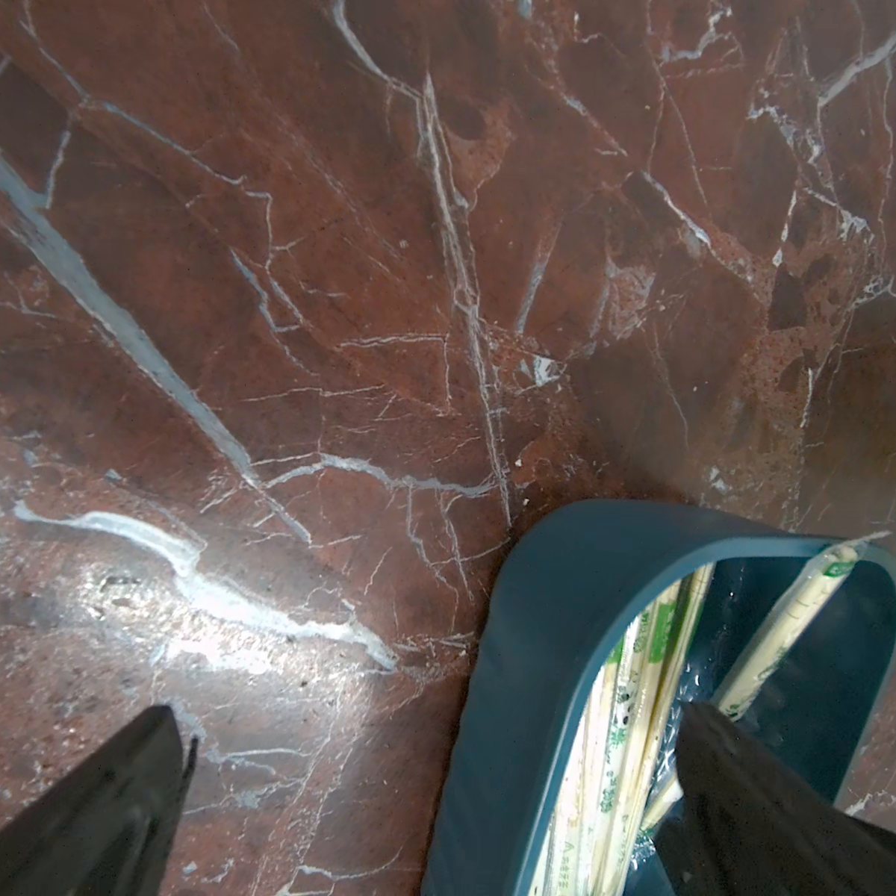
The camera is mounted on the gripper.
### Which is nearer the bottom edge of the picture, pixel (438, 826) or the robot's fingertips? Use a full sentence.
Pixel (438, 826) is closer to the bottom edge than the robot's fingertips.

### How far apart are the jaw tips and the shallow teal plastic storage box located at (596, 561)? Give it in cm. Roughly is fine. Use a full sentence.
Right now, the shallow teal plastic storage box is 8 cm from the gripper tips.

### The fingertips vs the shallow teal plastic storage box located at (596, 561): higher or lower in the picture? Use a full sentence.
In the picture, the fingertips appear lower than the shallow teal plastic storage box located at (596, 561).

